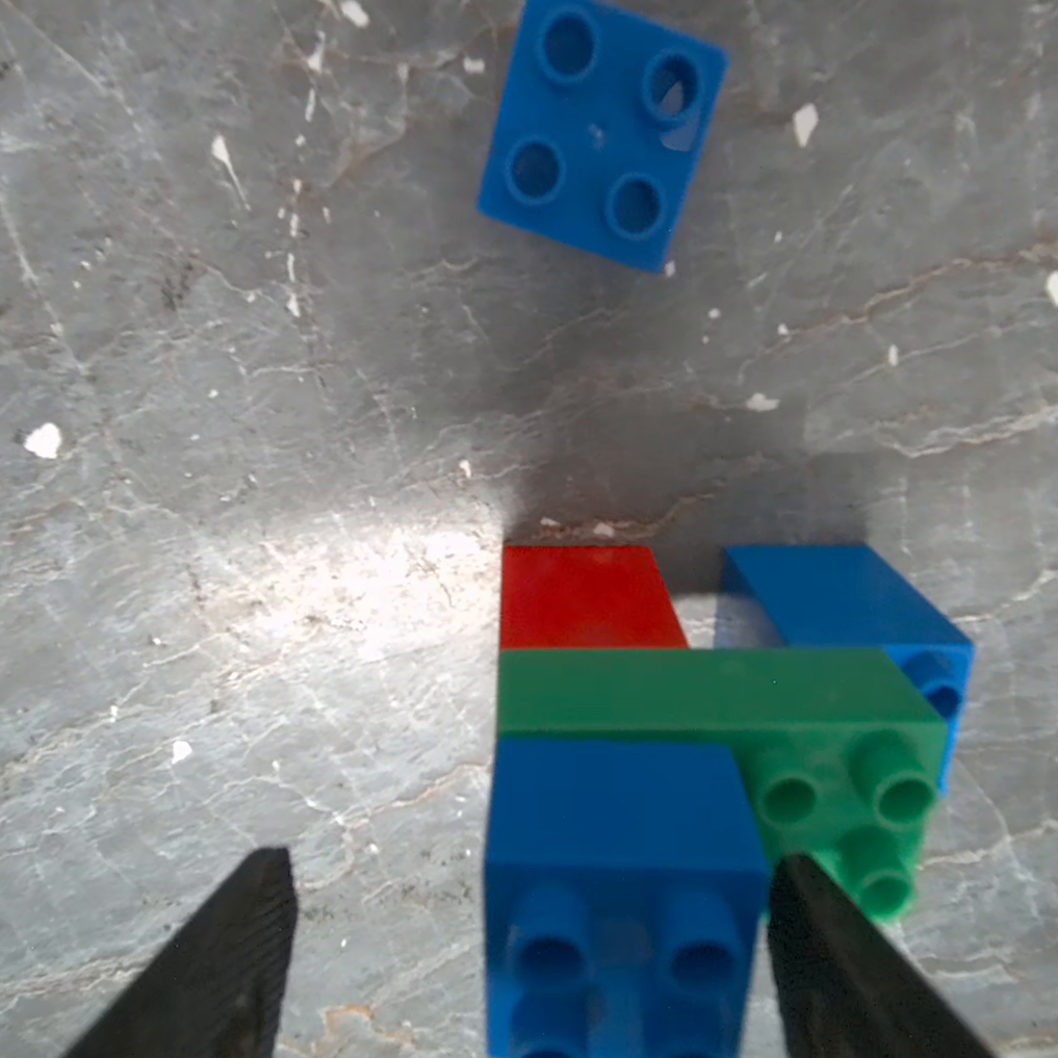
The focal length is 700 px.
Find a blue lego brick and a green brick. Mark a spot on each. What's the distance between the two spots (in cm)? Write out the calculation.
Blue lego brick: pixel (610, 92), depth ≈ 10.5 cm
Green brick: pixel (824, 721), depth ≈ 9.4 cm
Gap across the image ≈ 8.9 cm
Depth gap = 10.5 − 9.4 = 1.1 cm
Straight-line distance = √(gap across the image² + depth gap²) = √(8.9² + 1.1²) = 9.0 cm
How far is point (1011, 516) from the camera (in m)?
0.151
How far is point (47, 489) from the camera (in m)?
0.143
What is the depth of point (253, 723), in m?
0.162
